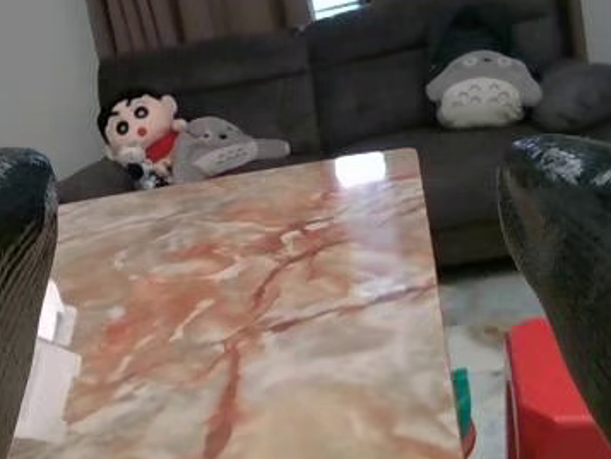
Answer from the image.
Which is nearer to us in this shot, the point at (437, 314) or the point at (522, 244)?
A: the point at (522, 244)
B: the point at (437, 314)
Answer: A: the point at (522, 244)
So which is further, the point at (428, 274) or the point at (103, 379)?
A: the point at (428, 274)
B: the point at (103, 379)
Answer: A: the point at (428, 274)
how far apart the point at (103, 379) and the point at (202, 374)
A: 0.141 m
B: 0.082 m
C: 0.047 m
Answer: B: 0.082 m
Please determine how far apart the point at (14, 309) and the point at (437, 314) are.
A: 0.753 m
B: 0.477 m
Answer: B: 0.477 m
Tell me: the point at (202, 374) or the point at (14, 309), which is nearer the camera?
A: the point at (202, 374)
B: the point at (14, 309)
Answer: B: the point at (14, 309)
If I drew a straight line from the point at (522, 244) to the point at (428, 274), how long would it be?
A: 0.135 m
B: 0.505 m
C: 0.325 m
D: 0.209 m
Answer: B: 0.505 m
